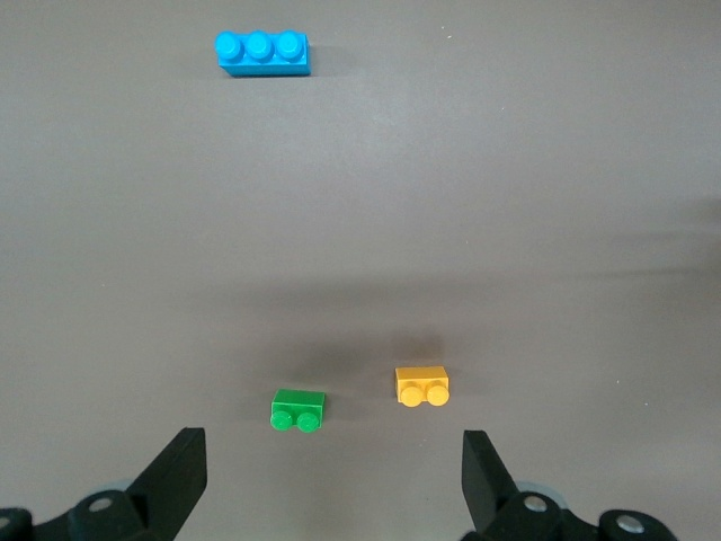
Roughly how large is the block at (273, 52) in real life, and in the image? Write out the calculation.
Real size: about 9.4 cm
Endpoints: (218, 54), (309, 52)
Size in pixels = sqrt((309 - 218)^2 + (54 - 52)^2) = 91 px
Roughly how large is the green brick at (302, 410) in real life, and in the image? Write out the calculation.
Real size: about 6.3 cm
Endpoints: (271, 408), (323, 412)
Size in pixels = sqrt((323 - 271)^2 + (412 - 408)^2) = 52 px
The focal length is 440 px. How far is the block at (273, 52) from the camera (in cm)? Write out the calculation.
Distance = focal length * real size / size in pixels = 440 * 9.4 / 91 = 45.5 cm
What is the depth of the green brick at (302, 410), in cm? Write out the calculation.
Distance = focal length * real size / size in pixels = 440 * 6.3 / 52 = 53.3 cm
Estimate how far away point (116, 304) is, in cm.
54.6
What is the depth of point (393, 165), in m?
0.52
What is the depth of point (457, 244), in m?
0.54
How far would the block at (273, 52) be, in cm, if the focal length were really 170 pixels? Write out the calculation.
Distance = focal length * real size / size in pixels = 170 * 9.4 / 91 = 17.6 cm
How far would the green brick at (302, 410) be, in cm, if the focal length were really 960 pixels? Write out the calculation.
Distance = focal length * real size / size in pixels = 960 * 6.3 / 52 = 116.3 cm
